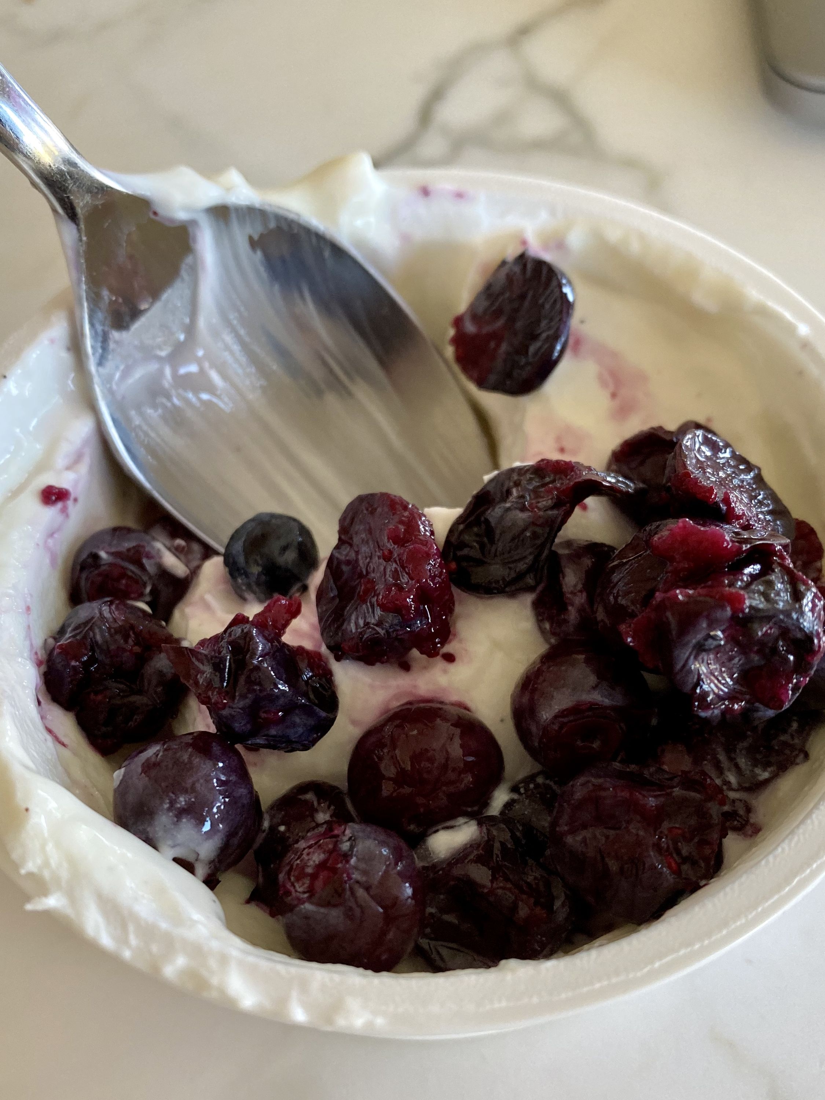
From the camera, how far is the whole round blueberry at [424, 768]? Reply in plain English.
Answer:
From where the picture was taken, the whole round blueberry at [424, 768] is about 11.4 cm away.
From the camera, how far is the dark purple blueberry at [697, 480]? Reply in plain English.
Answer:
From where the picture was taken, the dark purple blueberry at [697, 480] is about 11.7 cm away.
From the camera, how far is point [688, 661]? Reply in plain English.
Answer:
From where the picture was taken, point [688, 661] is about 10.6 cm away.
From the camera, how far is point [774, 856]? Reply in plain English.
Answer:
From where the picture was taken, point [774, 856] is about 10.4 cm away.
From the camera, how far is point [795, 754]? Reply in plain English.
Answer:
From where the picture was taken, point [795, 754] is about 11.5 cm away.
